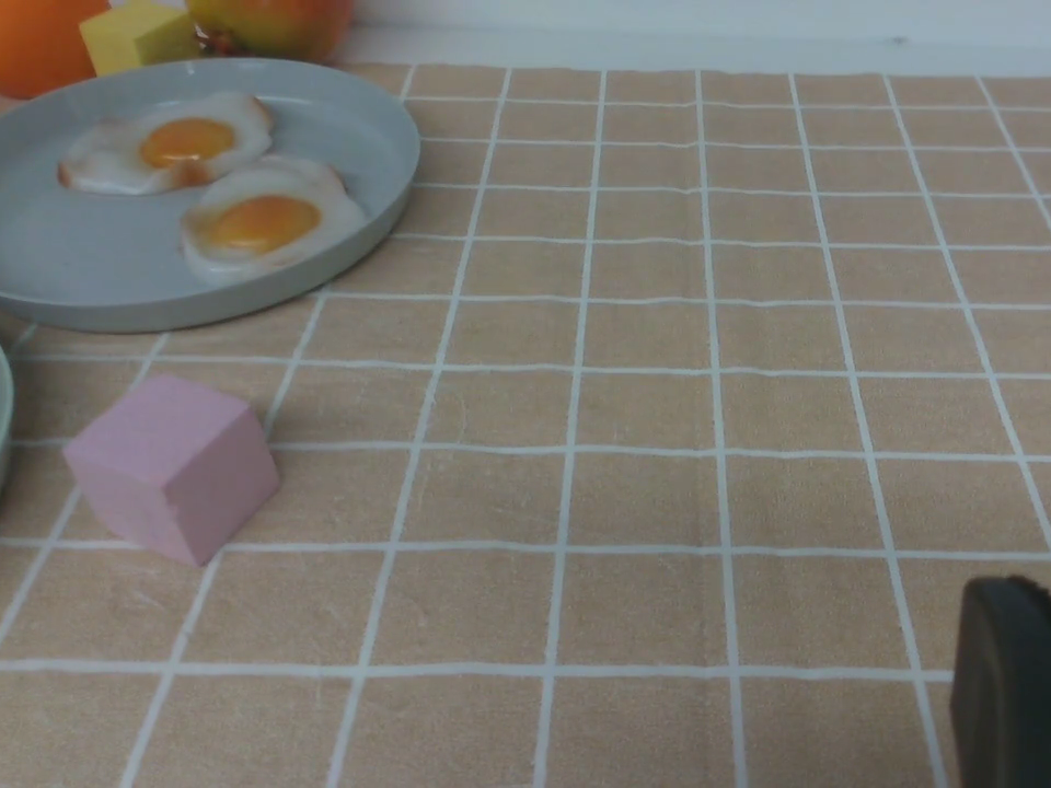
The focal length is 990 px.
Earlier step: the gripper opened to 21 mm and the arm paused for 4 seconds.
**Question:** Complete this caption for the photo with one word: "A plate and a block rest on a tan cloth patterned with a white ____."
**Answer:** Grid

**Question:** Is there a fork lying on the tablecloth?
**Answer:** No, there's no fork.

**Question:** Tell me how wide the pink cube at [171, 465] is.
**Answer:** 0.052 metres.

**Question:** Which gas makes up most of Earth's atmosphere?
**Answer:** Nitrogen makes up most of Earth's atmosphere.

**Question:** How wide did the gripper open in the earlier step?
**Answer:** The gripper opened to 21 mm.

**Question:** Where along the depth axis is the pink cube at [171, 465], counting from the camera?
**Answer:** 0.261 metres.

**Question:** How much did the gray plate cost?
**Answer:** The photo can't show what the plate cost, so I can't tell.

